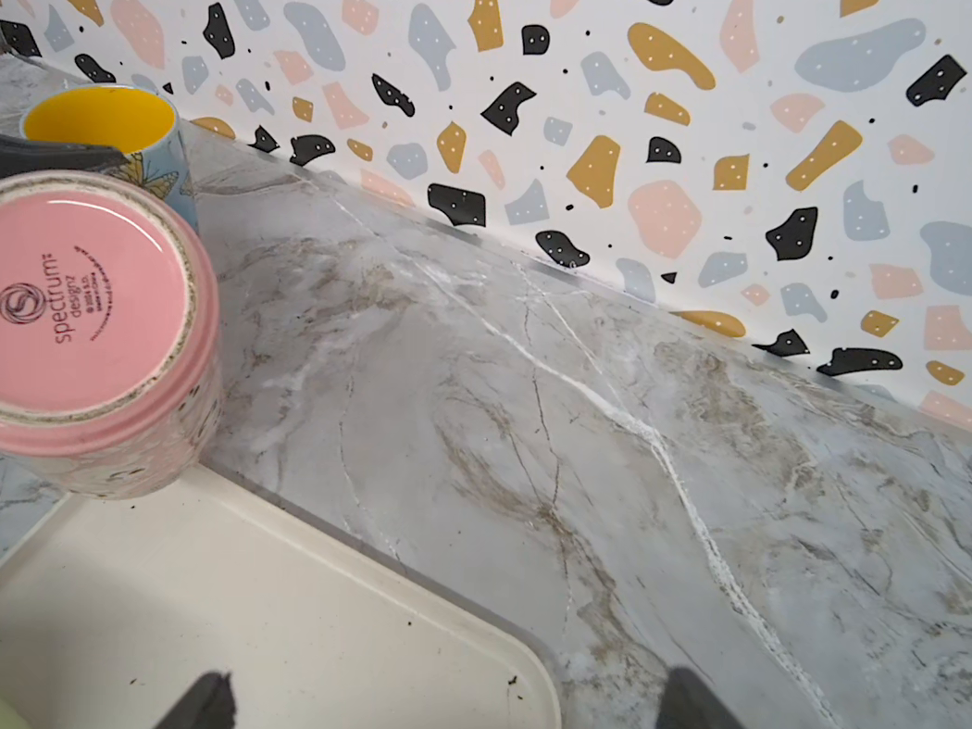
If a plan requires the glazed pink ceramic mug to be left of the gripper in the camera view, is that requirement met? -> Yes.
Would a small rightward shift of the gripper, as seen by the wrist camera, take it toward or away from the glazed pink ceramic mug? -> Away from.
